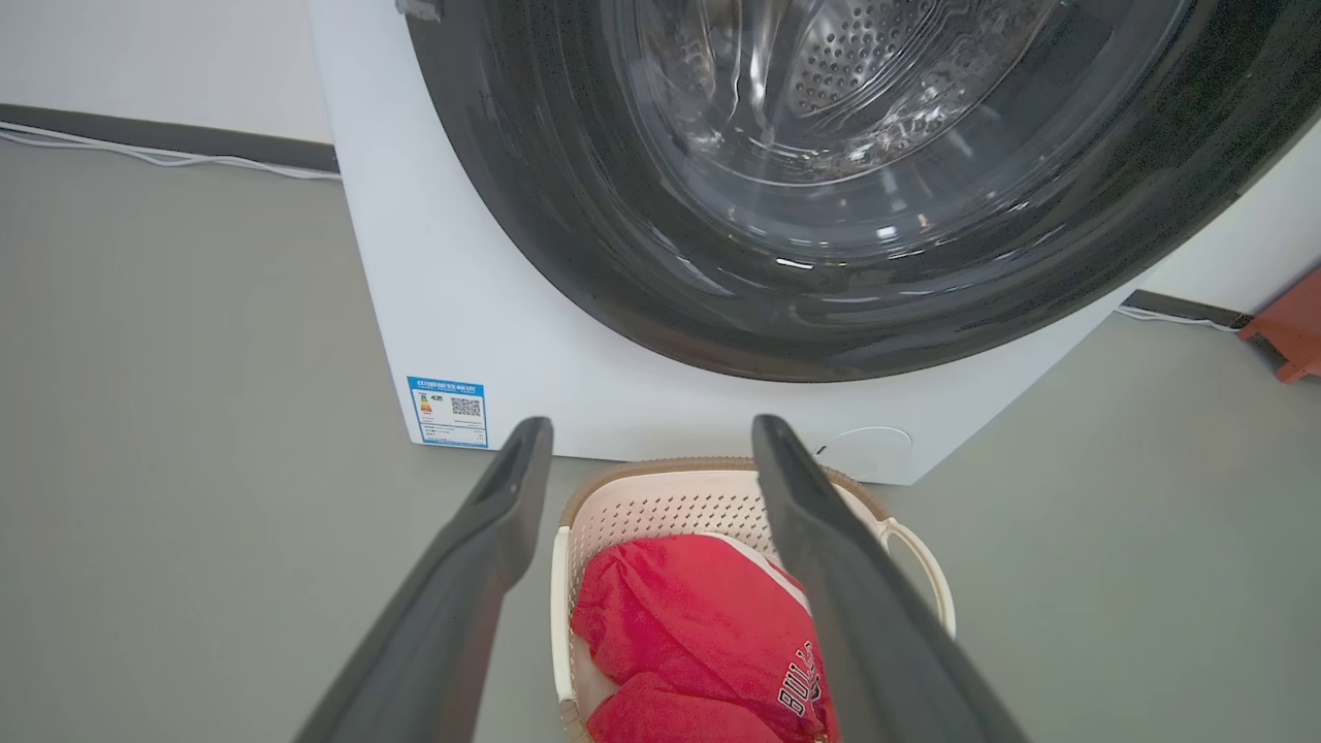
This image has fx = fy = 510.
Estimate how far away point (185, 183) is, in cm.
76.5
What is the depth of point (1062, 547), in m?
0.63
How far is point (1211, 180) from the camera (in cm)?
28.6
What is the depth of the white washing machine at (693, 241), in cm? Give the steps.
True span ~ 54.4 cm
Edge pixels: (358, 241), (1180, 241)
Apparent span = 1180 - 358 = 822 px
Depth = focal length * true span / apparent span = 510 * 54.4 / 822 = 33.8 cm
